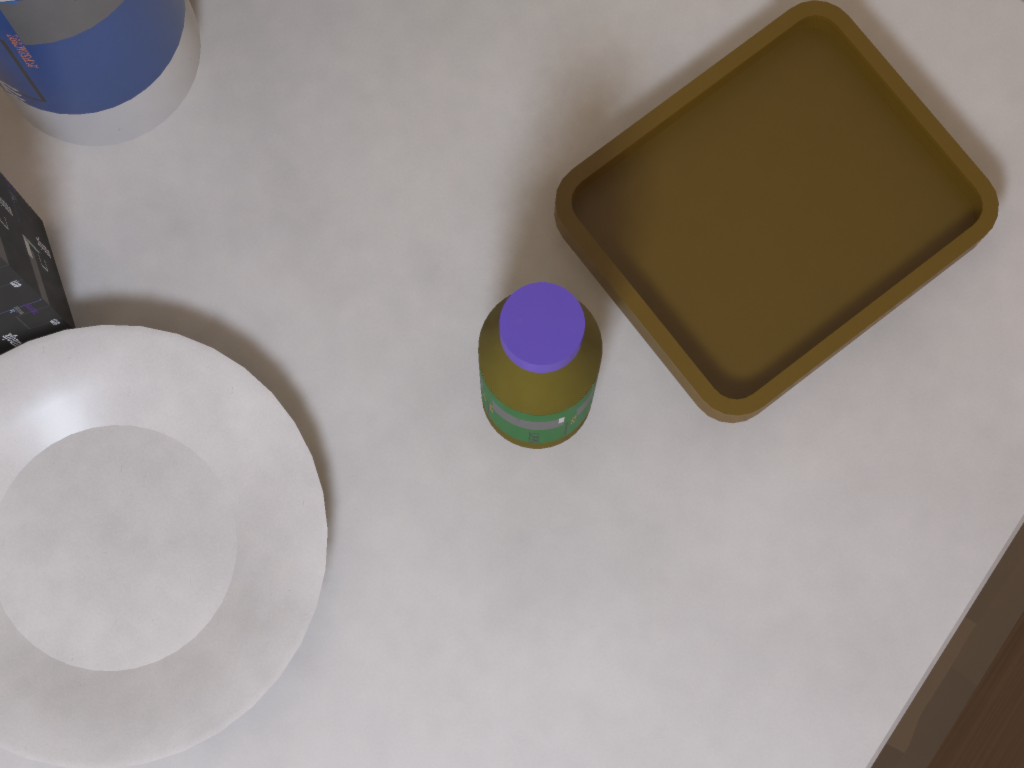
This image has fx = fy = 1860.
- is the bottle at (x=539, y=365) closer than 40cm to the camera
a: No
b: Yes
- a
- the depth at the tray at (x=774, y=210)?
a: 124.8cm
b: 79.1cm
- b
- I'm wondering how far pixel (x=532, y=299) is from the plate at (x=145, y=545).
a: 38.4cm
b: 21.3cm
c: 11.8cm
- b
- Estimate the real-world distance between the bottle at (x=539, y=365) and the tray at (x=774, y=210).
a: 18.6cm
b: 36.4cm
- a
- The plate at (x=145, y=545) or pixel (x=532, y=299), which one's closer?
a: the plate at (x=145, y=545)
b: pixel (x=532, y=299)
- b
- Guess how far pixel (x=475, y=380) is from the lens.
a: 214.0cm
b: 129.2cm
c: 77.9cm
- c
